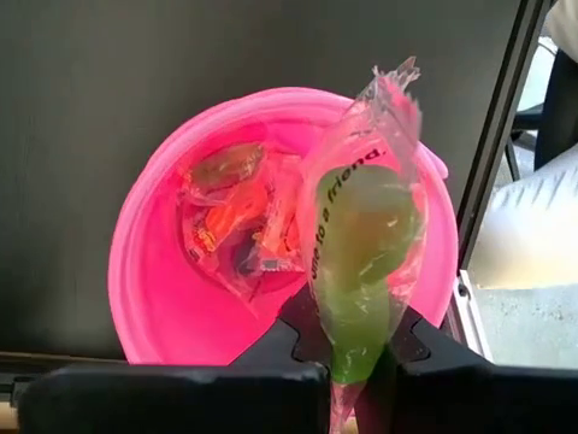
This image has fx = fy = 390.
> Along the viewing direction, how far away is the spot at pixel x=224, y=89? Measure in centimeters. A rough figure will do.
Approximately 25 centimeters.
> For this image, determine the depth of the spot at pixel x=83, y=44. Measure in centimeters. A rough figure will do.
Approximately 22 centimeters.
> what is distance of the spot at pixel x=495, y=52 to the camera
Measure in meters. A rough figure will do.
Approximately 0.29 meters.
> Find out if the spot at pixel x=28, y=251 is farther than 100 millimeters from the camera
Yes.
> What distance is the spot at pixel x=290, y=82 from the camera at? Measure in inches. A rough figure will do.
Approximately 10 inches.
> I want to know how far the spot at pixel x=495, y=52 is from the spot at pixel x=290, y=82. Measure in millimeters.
Approximately 162 millimeters.
